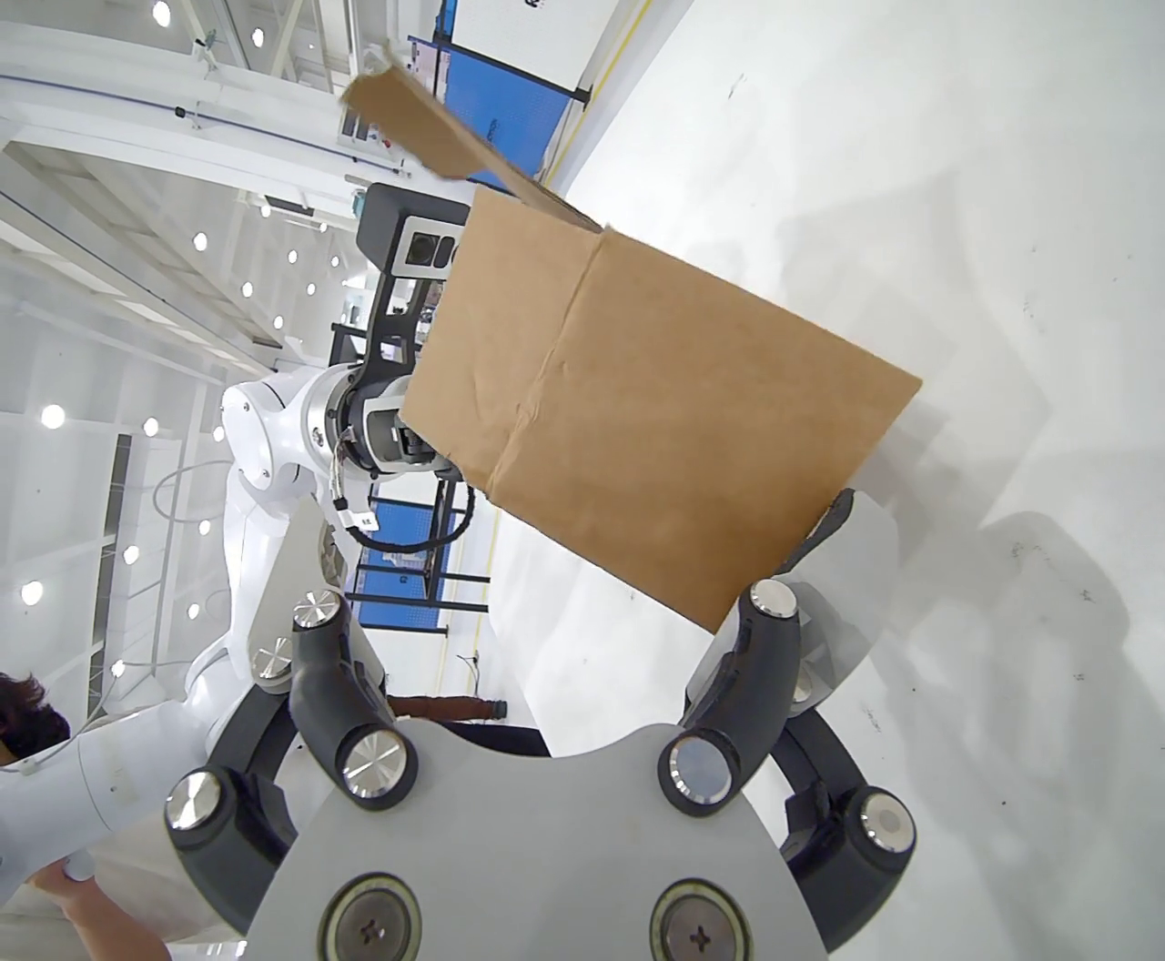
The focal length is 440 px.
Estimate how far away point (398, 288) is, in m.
0.25
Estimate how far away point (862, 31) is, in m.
0.15
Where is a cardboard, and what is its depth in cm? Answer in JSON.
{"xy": [572, 435], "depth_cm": 12.4}
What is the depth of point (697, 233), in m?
0.26
